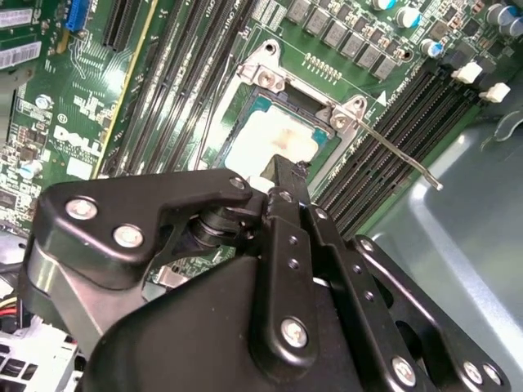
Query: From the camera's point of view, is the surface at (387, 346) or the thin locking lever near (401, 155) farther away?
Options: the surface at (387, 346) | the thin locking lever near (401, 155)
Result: the thin locking lever near (401, 155)
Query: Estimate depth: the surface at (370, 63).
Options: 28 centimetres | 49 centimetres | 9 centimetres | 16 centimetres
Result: 16 centimetres
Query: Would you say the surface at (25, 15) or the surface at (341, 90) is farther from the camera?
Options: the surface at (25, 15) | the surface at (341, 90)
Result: the surface at (341, 90)
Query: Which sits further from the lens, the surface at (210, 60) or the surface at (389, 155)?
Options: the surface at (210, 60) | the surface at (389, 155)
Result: the surface at (389, 155)
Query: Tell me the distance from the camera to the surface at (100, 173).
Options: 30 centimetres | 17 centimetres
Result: 17 centimetres
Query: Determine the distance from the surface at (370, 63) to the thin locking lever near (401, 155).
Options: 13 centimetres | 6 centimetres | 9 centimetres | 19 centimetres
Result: 6 centimetres
